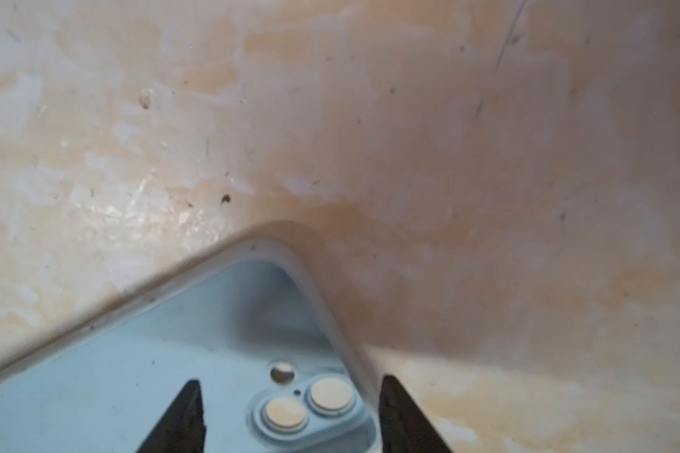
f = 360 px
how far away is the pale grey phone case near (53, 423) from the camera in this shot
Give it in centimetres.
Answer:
12.9 centimeters
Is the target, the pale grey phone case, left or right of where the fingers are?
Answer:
Left
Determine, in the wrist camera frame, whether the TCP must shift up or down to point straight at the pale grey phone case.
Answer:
Down
